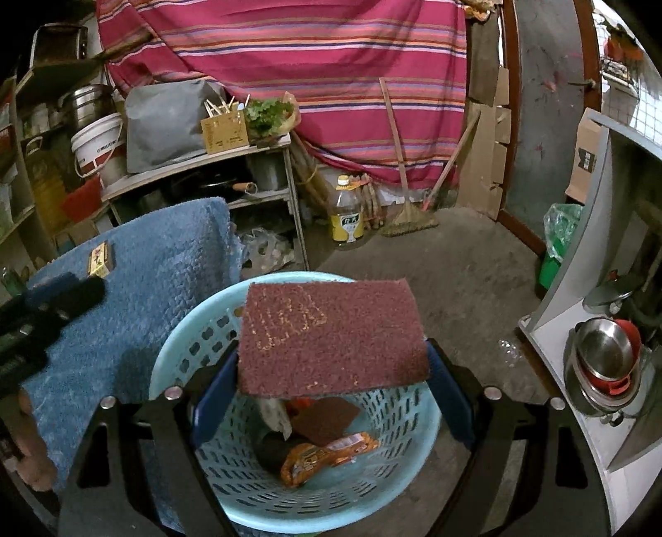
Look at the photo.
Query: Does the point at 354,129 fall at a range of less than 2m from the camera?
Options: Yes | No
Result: Yes
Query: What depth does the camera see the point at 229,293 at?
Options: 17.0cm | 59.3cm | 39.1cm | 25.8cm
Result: 25.8cm
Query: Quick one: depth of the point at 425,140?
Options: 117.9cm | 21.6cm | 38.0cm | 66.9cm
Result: 117.9cm
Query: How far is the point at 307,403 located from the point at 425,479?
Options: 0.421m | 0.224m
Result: 0.421m
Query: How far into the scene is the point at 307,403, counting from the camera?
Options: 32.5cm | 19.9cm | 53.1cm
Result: 32.5cm
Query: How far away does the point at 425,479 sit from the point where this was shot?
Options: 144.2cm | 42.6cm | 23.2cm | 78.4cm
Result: 42.6cm
